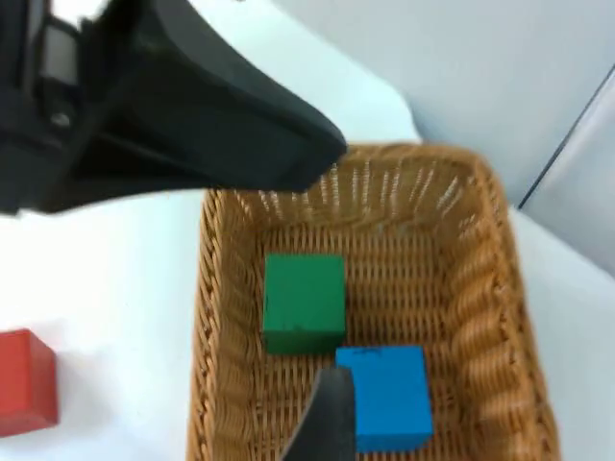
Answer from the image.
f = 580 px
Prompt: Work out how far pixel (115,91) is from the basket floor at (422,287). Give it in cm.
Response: Best guess: 33.6 centimetres.

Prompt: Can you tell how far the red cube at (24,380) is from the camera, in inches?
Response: Its depth is about 13.3 inches.

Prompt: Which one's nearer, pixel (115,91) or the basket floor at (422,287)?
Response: I'd say pixel (115,91).

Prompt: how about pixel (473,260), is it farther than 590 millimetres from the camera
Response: no

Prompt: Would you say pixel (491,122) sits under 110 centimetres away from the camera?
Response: yes

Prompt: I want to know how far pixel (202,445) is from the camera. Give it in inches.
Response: 12.3 inches.

